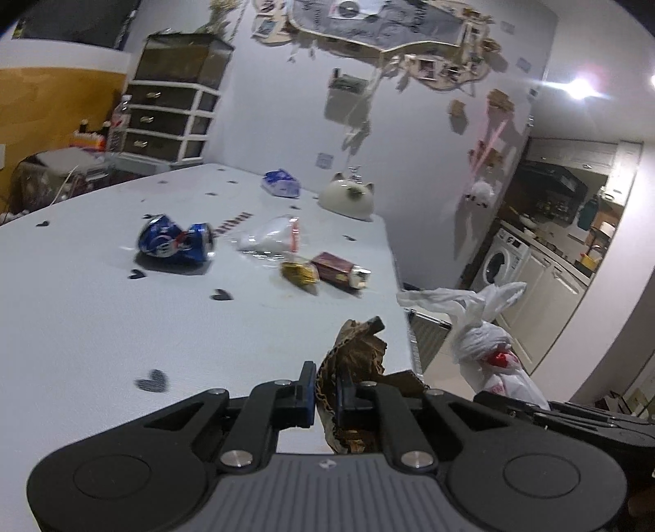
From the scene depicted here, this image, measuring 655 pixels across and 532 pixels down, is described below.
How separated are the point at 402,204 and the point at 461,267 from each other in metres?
0.353

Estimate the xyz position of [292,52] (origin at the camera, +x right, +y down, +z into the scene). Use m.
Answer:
(-0.127, -0.908, 0.847)

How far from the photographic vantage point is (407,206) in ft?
3.524

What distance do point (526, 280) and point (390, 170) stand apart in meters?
1.866

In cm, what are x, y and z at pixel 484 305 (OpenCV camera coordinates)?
(12.7, 0.5, 22.4)

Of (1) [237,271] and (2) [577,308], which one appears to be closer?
(1) [237,271]

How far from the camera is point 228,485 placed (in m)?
0.050

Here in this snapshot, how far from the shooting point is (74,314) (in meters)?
0.239

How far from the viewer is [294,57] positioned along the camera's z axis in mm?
856

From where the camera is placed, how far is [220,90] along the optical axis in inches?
36.61

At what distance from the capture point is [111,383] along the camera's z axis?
20.1 cm

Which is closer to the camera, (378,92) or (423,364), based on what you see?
(378,92)

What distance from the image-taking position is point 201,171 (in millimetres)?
897

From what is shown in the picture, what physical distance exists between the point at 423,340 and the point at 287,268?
2.463 ft

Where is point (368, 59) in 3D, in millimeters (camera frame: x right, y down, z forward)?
(147, -854, 833)

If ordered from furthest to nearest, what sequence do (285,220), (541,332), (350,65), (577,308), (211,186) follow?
(541,332) > (577,308) > (350,65) > (211,186) > (285,220)

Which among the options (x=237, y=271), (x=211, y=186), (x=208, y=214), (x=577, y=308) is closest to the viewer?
(x=237, y=271)

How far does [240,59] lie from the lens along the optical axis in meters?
0.869

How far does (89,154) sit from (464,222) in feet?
4.653

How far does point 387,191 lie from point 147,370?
102.3cm

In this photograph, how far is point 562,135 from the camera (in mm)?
1855

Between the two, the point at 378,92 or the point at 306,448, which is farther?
the point at 378,92

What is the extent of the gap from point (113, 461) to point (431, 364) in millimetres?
1856
